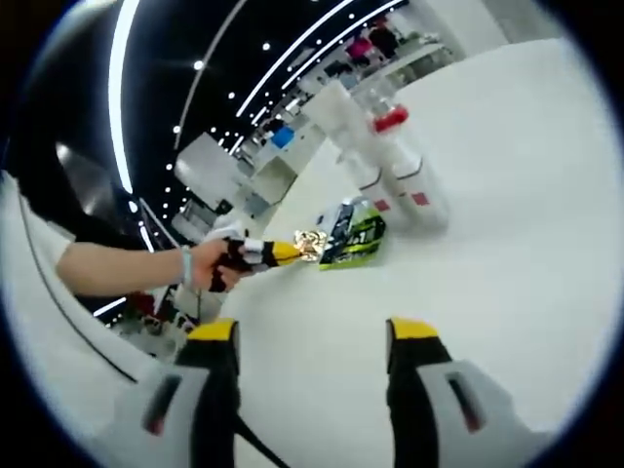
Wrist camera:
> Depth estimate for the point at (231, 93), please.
approx. 367.8cm
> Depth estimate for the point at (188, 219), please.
approx. 465.3cm
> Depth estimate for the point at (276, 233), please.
approx. 58.8cm
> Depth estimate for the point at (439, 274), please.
approx. 16.8cm
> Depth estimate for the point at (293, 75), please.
approx. 465.8cm
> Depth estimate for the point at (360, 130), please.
approx. 18.9cm
